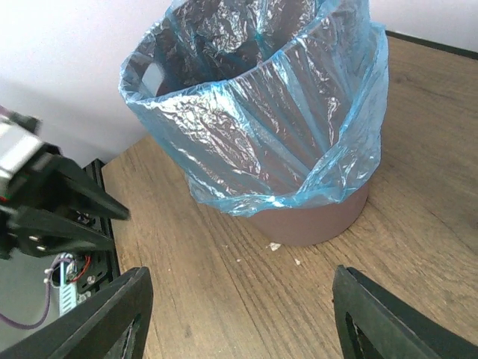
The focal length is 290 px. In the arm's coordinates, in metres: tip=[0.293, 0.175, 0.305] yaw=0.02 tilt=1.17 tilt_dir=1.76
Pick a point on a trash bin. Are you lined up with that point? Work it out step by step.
Trash bin: at (261, 93)
Spot straight below the gripper: below the picture
Offset right in the picture ≈ 0.007 m
Offset up in the picture ≈ 0.130 m
Picture right, in the arm's axes = (cos(yaw), sin(yaw)) = (cos(0.02), sin(0.02)) = (1.000, 0.020)
Picture up, in the arm's axes = (-sin(yaw), cos(yaw)) = (-0.020, 1.000)
Move = offset right × picture right + offset up × picture up = 0.007 × (1.000, 0.020) + 0.130 × (-0.020, 1.000) = (0.004, 0.130) m
Goal = tip + move = (0.293, 0.175) + (0.004, 0.130) = (0.297, 0.305) m
Length of the move = √(0.004² + 0.130²) = 0.130 m
Lined up (within 0.02 m)? 0.130 ≥ 0.02, so no
